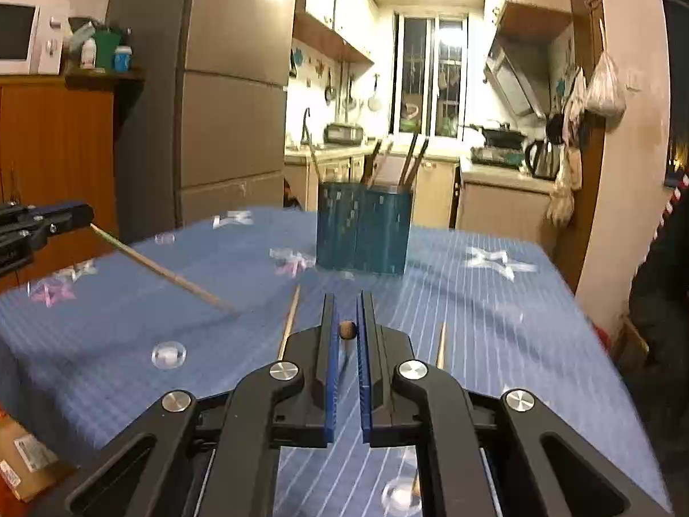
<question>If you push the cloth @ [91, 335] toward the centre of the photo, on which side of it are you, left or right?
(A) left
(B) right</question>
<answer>A</answer>
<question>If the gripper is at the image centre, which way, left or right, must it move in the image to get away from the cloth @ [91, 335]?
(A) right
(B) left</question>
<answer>A</answer>
